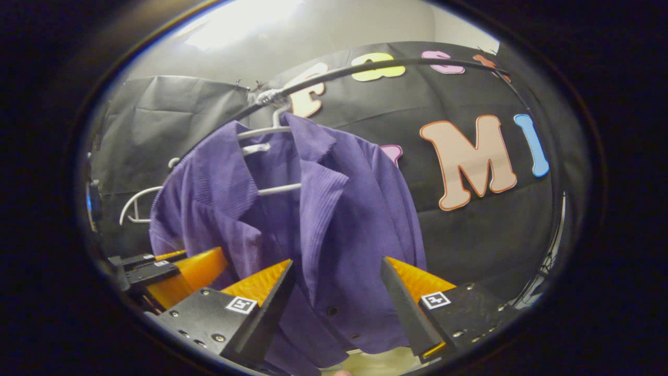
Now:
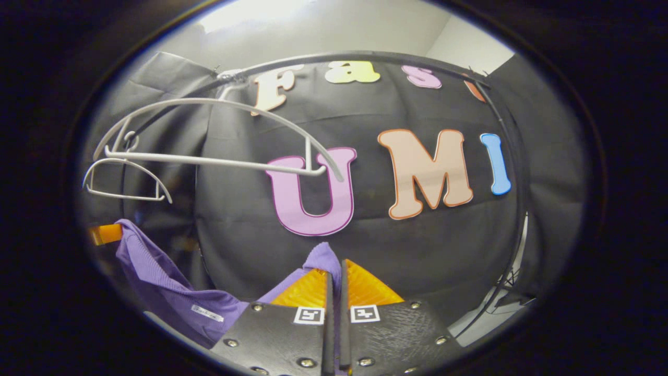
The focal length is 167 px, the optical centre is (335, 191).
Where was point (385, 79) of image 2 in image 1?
[410, 70]
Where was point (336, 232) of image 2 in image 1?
hidden
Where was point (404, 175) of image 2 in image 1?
[450, 166]
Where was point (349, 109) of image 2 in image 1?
[386, 107]
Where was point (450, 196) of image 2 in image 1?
[495, 183]
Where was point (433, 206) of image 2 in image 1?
[480, 193]
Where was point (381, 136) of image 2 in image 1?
[422, 130]
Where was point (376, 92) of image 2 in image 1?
[406, 85]
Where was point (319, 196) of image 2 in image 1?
hidden
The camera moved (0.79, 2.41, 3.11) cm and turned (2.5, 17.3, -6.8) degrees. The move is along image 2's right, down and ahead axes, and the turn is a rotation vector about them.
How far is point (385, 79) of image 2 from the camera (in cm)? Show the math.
Match in image 1: (410, 70)
Lens distortion: too large to triangulate
Estimated depth ≈ 54.4 cm
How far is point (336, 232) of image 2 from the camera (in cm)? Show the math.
Match in image 1: hidden, so can't triangulate
Estimated depth ≈ 48.0 cm
